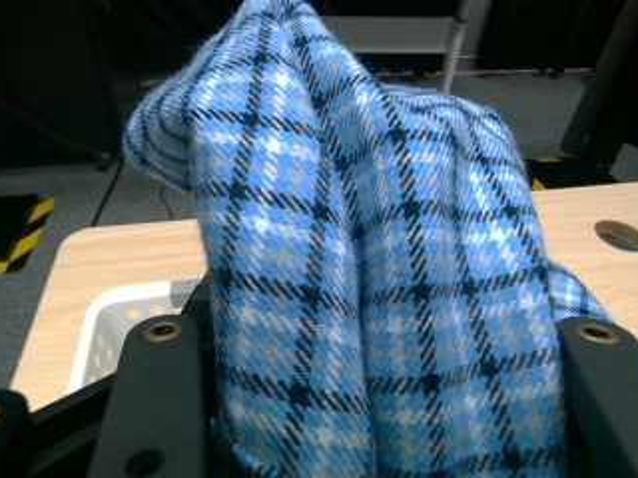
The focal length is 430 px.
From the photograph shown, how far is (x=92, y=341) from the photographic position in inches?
9.41

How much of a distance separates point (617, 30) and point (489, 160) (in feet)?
4.725

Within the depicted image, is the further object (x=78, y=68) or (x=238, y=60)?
(x=78, y=68)

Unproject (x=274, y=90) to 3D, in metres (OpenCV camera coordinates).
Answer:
(-0.006, -0.021, 0.060)

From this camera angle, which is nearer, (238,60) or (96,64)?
(238,60)

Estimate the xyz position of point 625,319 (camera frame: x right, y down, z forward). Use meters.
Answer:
(0.258, 0.068, 0.363)

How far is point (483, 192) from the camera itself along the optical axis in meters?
0.066

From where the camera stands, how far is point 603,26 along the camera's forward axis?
231.1cm

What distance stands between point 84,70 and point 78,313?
1289 mm

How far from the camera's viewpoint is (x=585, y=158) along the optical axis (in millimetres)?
1400

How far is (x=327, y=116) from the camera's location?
6.1 centimetres

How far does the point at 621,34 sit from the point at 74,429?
4.842ft

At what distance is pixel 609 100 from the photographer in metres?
1.222

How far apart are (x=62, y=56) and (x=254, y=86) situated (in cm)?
156.5

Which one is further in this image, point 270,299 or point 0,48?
point 0,48

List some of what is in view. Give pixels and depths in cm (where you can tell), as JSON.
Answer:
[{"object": "cloth", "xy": [363, 259]}, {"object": "basket", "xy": [108, 329], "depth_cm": 26.0}]

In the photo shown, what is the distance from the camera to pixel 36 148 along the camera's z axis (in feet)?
4.925

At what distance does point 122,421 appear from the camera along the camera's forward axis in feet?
0.180
